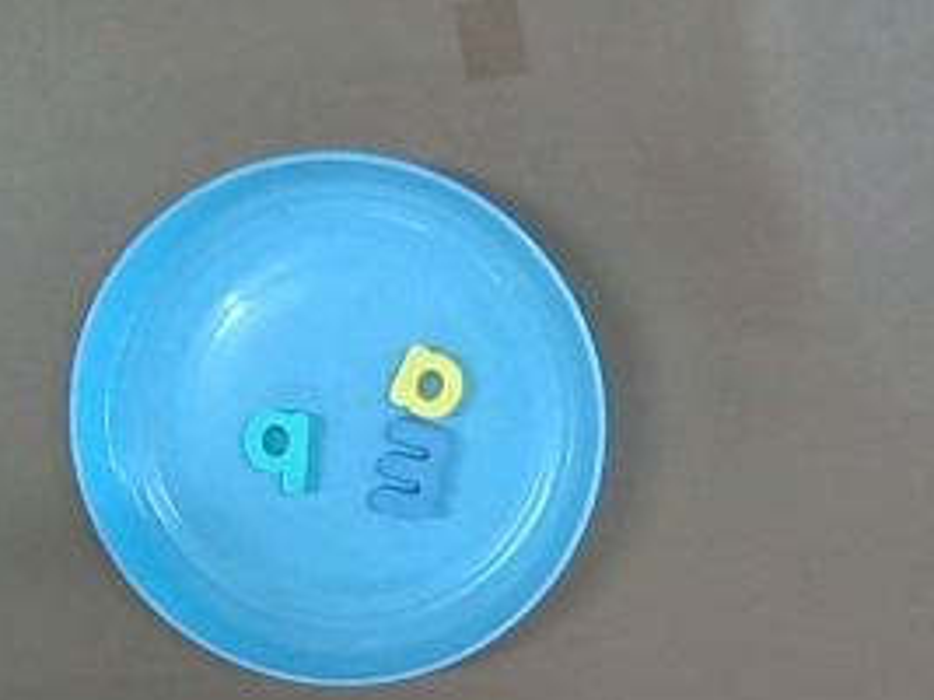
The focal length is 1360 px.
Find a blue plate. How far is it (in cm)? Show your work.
Pixel: (320, 547)
Endpoints: (71, 420), (603, 420)
Apparent size = 603 - 71 = 532 px
True size ≈ 19.7 cm
Depth = focal length · true size / apparent size = 1360 · 19.7 / 532 = 50.4 cm
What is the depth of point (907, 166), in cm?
51.4
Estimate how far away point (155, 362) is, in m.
0.510
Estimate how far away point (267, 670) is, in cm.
51.1
